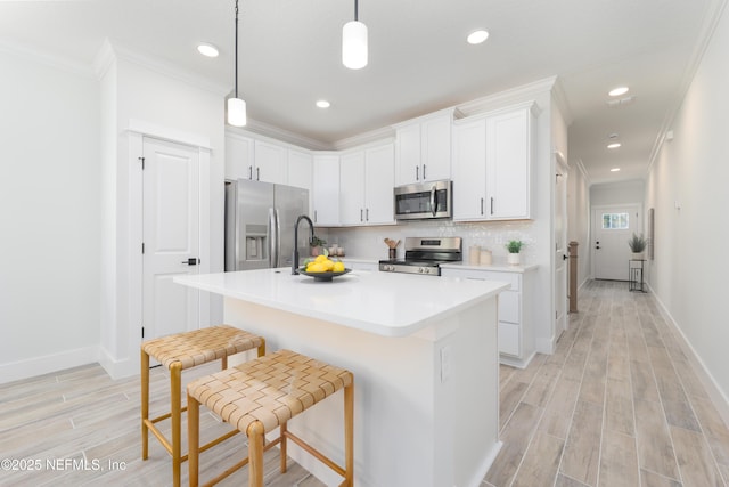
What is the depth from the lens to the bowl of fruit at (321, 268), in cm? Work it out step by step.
Opposite edges: (297, 273), (350, 269)
True size across the view: about 27.2 cm
Size in the image = sqrt((350 - 297)^2 + (273 - 269)^2) = 53 px
Focal length: about 320 px
Depth = focal length * true size / size in the image = 320 * 27.2 / 53 = 164.2 cm
